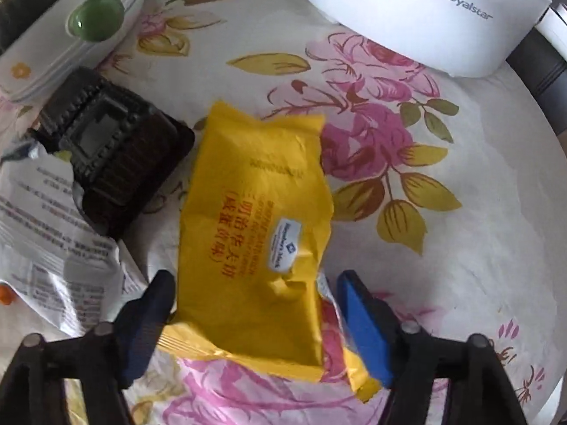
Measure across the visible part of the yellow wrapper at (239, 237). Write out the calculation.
Actual span ≈ 6.1 cm
Edges: (179, 228), (324, 250)
Span in pixels = sqrt((324 - 179)^2 + (250 - 228)^2) = 147 px
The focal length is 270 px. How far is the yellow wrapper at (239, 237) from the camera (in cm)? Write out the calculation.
Distance from the camera = focal length * actual span / span in pixels = 270 * 6.1 / 147 = 11.2 cm
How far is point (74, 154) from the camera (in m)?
0.105
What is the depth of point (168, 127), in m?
0.116
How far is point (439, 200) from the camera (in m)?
0.127
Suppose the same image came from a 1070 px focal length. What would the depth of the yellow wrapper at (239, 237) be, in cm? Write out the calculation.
Distance from the camera = focal length * actual span / span in pixels = 1070 * 6.1 / 147 = 44.4 cm
